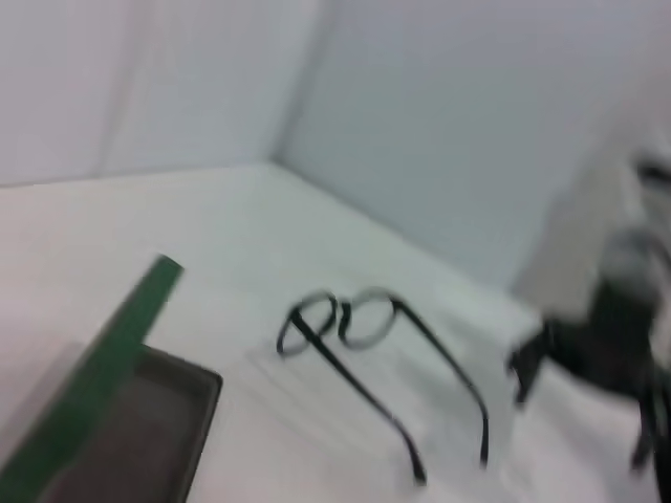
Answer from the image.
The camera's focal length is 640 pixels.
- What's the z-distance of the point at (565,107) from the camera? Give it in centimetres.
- 80.4 cm
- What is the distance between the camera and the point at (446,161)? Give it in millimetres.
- 874 mm
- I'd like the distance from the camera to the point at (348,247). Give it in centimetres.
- 77.9 cm
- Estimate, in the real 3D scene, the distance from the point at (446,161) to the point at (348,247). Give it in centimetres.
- 20.4 cm
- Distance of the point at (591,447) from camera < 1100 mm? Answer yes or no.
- yes
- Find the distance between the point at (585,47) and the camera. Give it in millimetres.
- 779 mm
